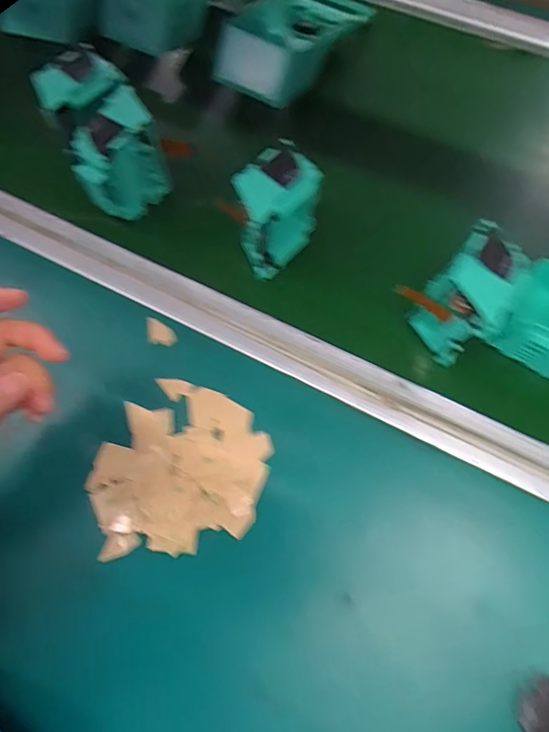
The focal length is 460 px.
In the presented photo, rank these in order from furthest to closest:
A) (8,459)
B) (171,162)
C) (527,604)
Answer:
(171,162)
(8,459)
(527,604)

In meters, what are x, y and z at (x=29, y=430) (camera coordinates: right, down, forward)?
(-0.179, 0.047, 0.334)

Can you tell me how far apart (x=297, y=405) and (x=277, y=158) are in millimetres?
181

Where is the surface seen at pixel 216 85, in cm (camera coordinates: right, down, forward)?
(-5.8, -27.7, 45.1)

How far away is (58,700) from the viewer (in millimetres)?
277

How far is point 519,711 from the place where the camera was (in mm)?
267

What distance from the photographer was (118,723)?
0.274 m

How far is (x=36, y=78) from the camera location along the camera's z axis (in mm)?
363

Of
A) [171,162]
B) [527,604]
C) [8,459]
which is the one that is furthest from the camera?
[171,162]

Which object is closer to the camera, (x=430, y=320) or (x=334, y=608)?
(x=334, y=608)

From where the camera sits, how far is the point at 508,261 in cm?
30.0

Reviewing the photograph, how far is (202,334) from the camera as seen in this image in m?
0.363

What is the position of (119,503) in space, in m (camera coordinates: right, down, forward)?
(-0.107, 0.095, 0.314)

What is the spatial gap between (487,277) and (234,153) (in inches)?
12.33

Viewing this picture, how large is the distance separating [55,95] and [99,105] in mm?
46

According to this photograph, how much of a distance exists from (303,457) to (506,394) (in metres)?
0.179

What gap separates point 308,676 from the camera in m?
0.284

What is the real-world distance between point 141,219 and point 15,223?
0.112 meters

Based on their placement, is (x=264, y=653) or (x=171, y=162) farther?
(x=171, y=162)

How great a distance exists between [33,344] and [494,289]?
0.938 feet

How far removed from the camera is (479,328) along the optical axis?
0.292 metres

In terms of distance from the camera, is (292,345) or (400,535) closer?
(400,535)

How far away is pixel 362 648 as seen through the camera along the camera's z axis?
0.284m
